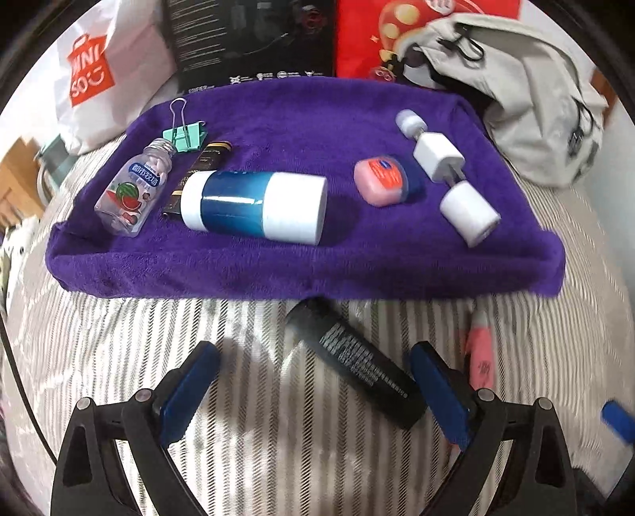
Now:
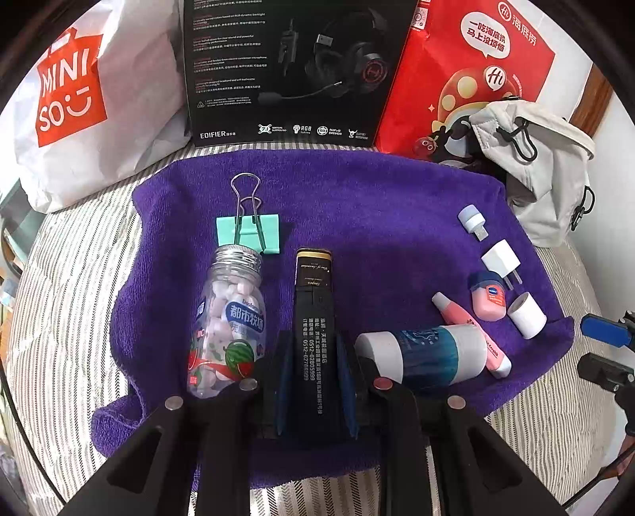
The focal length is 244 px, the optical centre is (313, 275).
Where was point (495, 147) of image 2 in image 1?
[445, 61]
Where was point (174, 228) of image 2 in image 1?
[140, 142]
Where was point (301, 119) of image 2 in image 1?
[261, 68]
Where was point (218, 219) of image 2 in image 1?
[164, 131]
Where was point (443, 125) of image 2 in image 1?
[393, 53]
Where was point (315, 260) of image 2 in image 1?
[214, 147]
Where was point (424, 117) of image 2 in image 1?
[370, 48]
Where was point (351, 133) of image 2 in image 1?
[309, 74]
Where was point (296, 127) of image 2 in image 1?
[259, 75]
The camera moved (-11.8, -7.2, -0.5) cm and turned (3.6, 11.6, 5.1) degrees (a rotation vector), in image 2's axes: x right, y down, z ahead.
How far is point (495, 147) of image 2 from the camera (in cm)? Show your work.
In image 1: (445, 61)
Lens distortion: too large to triangulate
Estimated depth ≈ 18.2 cm
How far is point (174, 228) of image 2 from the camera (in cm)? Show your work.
In image 1: (140, 142)
Lens distortion: too large to triangulate
Estimated depth ≈ 14.0 cm
